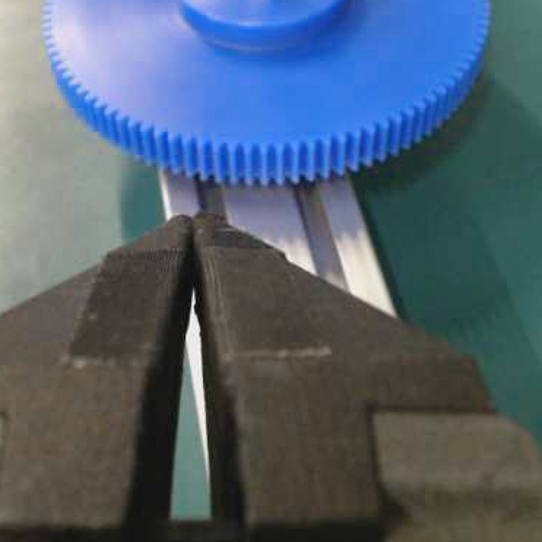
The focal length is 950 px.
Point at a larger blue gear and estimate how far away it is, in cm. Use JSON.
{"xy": [320, 107], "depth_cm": 28.4}
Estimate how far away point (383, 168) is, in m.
0.335
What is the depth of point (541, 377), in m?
0.276
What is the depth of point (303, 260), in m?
0.294
